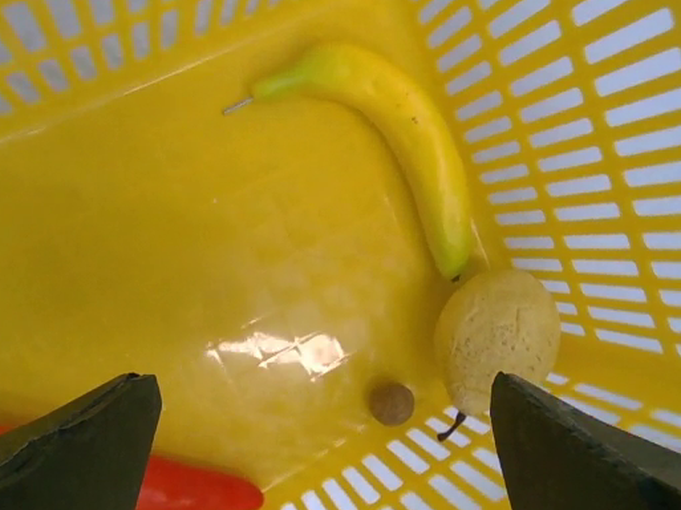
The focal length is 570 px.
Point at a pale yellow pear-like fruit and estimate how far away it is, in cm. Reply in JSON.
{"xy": [495, 334], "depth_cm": 30.7}
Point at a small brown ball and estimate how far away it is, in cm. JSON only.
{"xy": [393, 404], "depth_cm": 34.5}
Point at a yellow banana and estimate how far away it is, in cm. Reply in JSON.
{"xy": [408, 138], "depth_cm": 32.1}
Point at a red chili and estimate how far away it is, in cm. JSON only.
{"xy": [187, 489], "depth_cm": 31.4}
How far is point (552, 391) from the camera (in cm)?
33.3
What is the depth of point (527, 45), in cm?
27.1
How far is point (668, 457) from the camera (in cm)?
8.8
